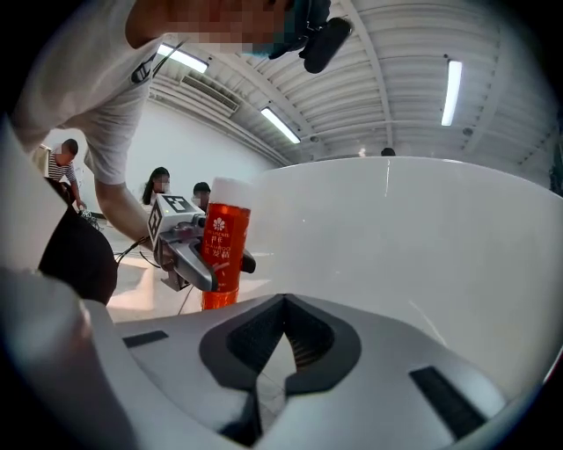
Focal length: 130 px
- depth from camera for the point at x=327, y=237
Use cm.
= 33.0
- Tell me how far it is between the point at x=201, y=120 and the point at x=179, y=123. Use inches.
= 19.6
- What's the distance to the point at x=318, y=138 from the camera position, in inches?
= 126.4
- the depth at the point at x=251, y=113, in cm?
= 254.0
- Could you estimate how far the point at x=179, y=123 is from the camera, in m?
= 1.907
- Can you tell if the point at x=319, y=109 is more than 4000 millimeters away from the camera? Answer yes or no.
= No.
